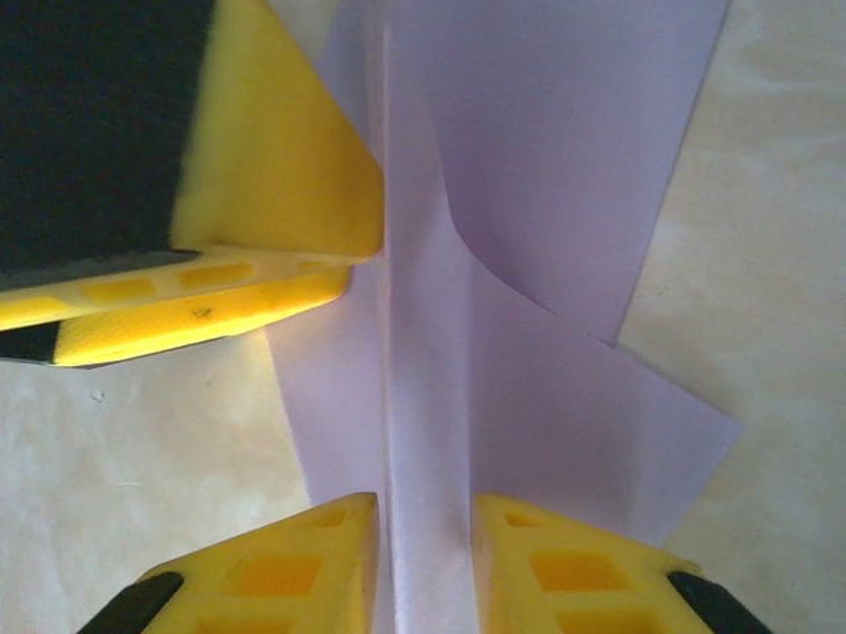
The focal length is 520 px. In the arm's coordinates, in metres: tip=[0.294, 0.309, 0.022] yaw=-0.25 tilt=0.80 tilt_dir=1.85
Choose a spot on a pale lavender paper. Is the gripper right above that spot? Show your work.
Pale lavender paper: pixel (489, 392)
Spot straight below the gripper: (451, 511)
Gap right in the picture ≈ 0.009 m
Gap up in the picture ≈ 0.023 m
Picture right, in the arm's axes = (cos(yaw), sin(yaw)) = (cos(-0.25), sin(-0.25)) = (0.969, -0.247)
Picture up, in the arm's axes = (-sin(yaw), cos(yaw)) = (0.247, 0.969)
Move = gap right × picture right + gap up × picture up = 0.009 × (0.969, -0.247) + 0.023 × (0.247, 0.969) = (0.014, 0.020) m
New position = tip + move = (0.294, 0.309) + (0.014, 0.020) = (0.308, 0.329) m
Length of the move = √(0.014² + 0.020²) = 0.024 m
Lined up (within 0.02 m)? 0.024 ≥ 0.02, so no
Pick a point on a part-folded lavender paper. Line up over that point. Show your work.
Part-folded lavender paper: pixel (465, 373)
Spot straight below the gripper: (451, 511)
Gap right in the picture ≈ 0.004 m
Gap up in the picture ≈ 0.027 m
Picture right, in the arm's axes = (cos(yaw), sin(yaw)) = (cos(-0.25), sin(-0.25)) = (0.969, -0.247)
Picture up, in the arm's axes = (-sin(yaw), cos(yaw)) = (0.247, 0.969)
Move = gap right × picture right + gap up × picture up = 0.004 × (0.969, -0.247) + 0.027 × (0.247, 0.969) = (0.011, 0.025) m
New position = tip + move = (0.294, 0.309) + (0.011, 0.025) = (0.305, 0.334) m
Length of the move = √(0.011² + 0.025²) = 0.027 m
Lined up before moving (within 0.02 m)? 0.027 ≥ 0.02, so no
